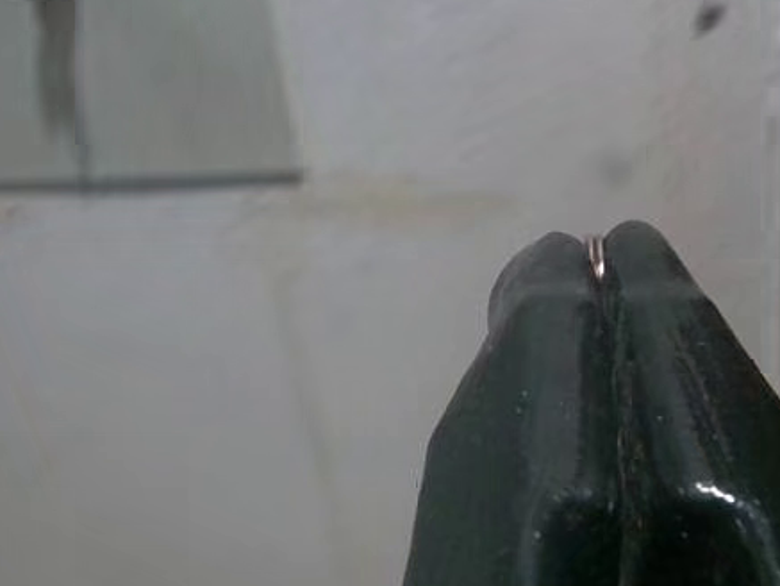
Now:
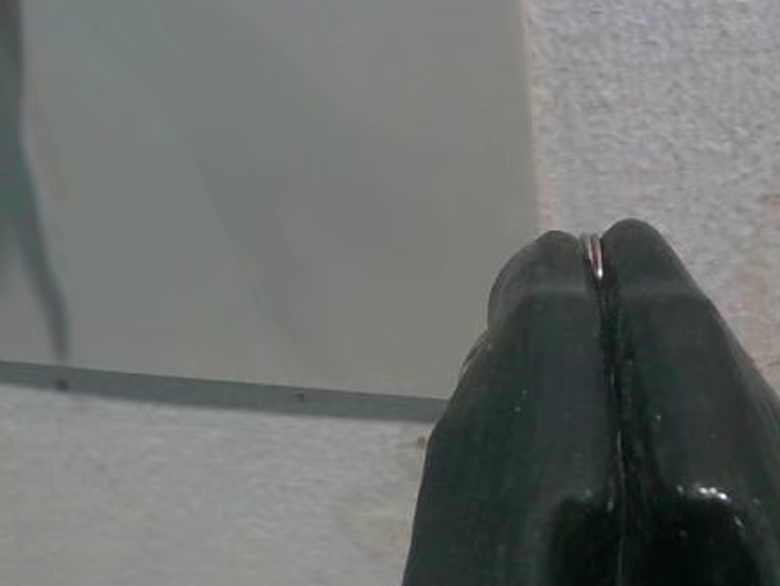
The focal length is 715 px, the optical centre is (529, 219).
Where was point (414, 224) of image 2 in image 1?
[289, 102]
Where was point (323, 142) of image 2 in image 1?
[255, 72]
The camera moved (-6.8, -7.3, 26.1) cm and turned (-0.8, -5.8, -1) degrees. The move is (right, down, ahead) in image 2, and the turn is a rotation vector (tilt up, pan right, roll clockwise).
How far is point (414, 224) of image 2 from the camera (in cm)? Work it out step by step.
Match in image 1: (289, 102)
Lens distortion: small
Corrected for the turn = (289, 102) rotated by (0.8, 5.8, 1) degrees = (369, 92)
Parallax in y = 92 - 224 = -132 px
Pixels from centre = 92 - 219 = -127 px
Depth = (focal length · move down - pixels from centre · move ahead) / parallax = (715 · (-7.3) - (-127) · 26.1) / (-132) = (-5219.5 - (-3314.7)) / (-132) = -1904.8 / (-132) = 14.4 cm
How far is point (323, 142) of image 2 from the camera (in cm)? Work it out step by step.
Match in image 1: (255, 72)
Lens distortion: small
Corrected for the turn = (255, 72) rotated by (0.8, 5.8, 1) degrees = (337, 62)
Parallax in y = 62 - 142 = -80 px
Pixels from centre = 62 - 219 = -157 px
Depth = (focal length · move down - pixels from centre · move ahead) / parallax = (715 · (-7.3) - (-157) · 26.1) / (-80) = (-5219.5 - (-4097.7)) / (-80) = -1121.8 / (-80) = 14.0 cm
